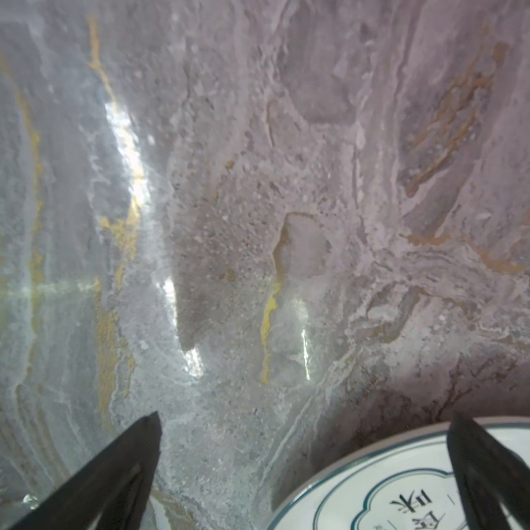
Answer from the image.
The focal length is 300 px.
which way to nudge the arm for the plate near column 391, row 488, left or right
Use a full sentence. Relative to the gripper, the plate near column 391, row 488 is on the right.
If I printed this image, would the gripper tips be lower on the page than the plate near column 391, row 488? No.
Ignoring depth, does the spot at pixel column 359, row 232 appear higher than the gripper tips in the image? Yes.
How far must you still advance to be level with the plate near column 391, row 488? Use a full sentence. Along where the gripper points, the separation between its tips and the plate near column 391, row 488 is 22 mm.
